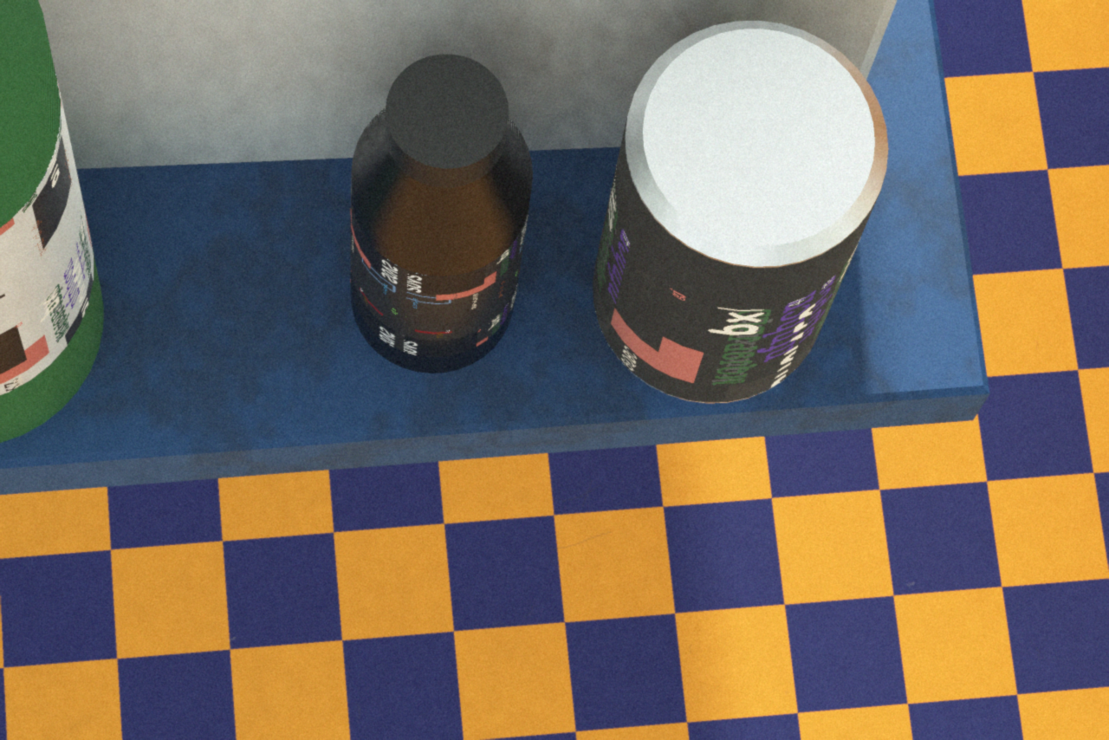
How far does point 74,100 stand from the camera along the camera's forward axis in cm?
89.4

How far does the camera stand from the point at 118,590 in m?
1.68

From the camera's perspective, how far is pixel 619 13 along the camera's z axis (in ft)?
2.83

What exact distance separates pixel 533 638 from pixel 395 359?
773 millimetres

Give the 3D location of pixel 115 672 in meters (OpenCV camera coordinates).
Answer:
(-0.220, 0.152, 1.666)

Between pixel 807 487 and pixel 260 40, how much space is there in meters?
0.89

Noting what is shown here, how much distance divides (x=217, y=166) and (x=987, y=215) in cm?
88.8

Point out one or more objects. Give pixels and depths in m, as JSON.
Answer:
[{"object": "bottle", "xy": [438, 217], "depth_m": 0.827}]

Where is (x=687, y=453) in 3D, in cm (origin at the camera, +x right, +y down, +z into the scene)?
(6.9, 4.3, 171.9)

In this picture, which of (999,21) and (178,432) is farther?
(999,21)

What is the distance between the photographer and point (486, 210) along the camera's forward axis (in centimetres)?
83.0

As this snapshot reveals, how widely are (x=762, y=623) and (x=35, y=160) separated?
0.97 meters

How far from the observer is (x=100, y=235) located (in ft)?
3.07

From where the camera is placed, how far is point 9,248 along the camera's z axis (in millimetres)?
791

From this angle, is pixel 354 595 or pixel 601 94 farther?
pixel 354 595

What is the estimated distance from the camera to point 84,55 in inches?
34.08

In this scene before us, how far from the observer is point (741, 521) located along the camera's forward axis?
5.610 feet

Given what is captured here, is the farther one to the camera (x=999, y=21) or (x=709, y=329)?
(x=999, y=21)
